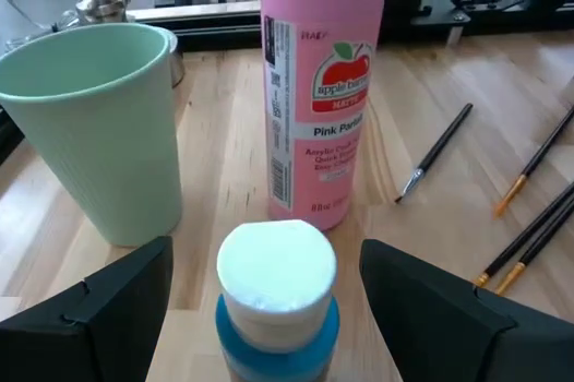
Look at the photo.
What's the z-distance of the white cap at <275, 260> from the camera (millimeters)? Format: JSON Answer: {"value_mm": 79}
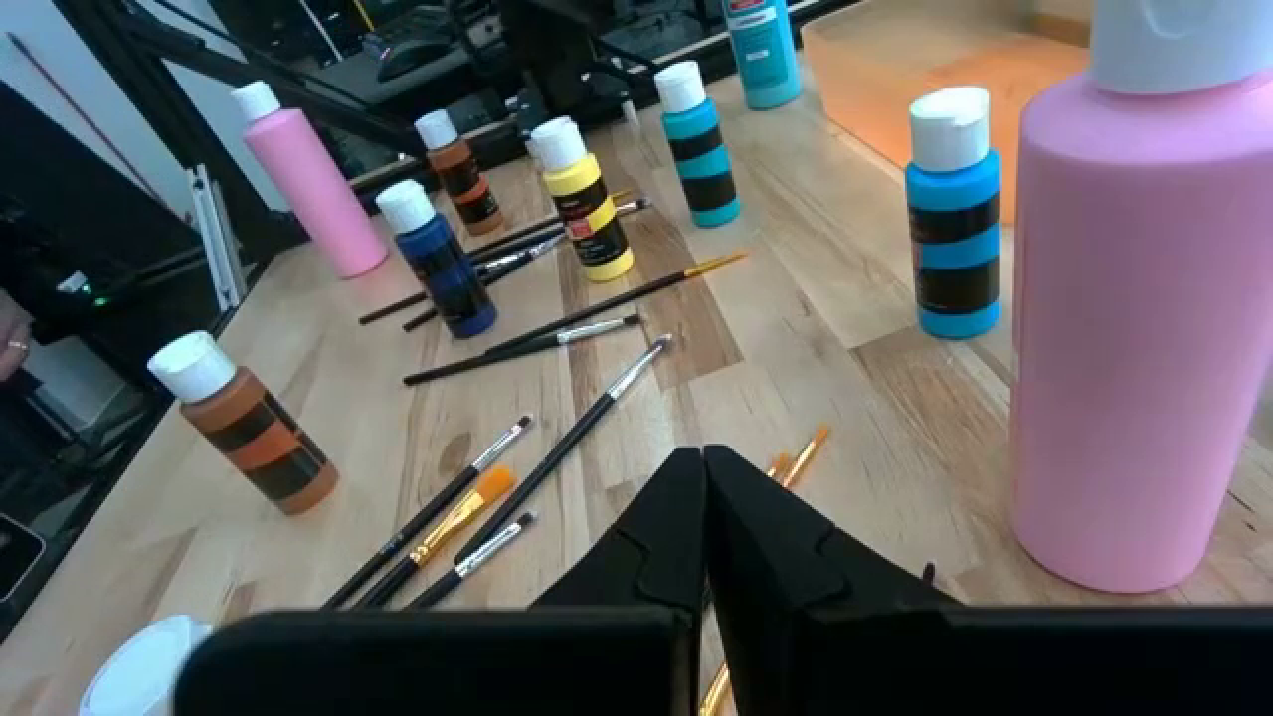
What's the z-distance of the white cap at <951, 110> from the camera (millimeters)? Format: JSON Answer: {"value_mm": 229}
